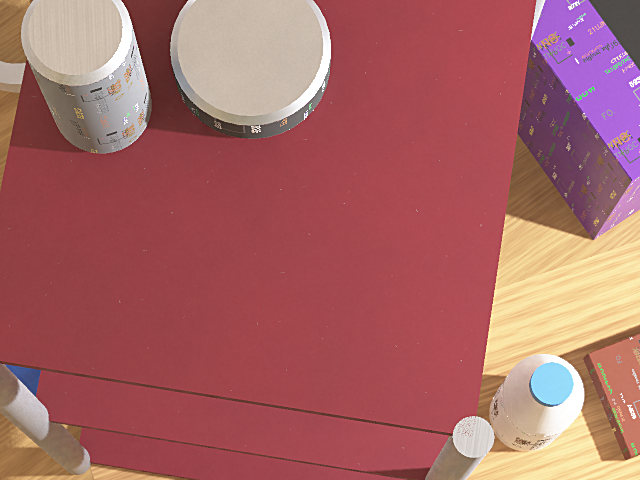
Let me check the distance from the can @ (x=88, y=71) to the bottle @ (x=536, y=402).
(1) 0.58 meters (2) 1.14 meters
1
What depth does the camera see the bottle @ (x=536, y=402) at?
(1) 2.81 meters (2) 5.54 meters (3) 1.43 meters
3
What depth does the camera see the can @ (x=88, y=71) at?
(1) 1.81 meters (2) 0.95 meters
2
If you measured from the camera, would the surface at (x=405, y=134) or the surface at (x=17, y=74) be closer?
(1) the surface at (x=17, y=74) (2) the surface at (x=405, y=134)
2
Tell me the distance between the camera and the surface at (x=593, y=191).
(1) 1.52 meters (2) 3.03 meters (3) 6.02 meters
1
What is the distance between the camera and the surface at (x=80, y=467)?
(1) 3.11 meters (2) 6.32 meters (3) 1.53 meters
3
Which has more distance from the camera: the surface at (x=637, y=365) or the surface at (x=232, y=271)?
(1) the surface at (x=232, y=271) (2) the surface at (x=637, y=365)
2
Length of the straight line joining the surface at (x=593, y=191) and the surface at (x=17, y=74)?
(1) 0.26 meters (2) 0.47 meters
2
